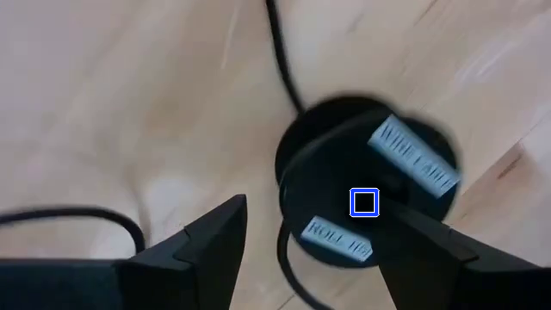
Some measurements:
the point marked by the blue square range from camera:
10.5 cm
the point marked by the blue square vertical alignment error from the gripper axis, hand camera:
0.4 cm up
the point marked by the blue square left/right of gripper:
right
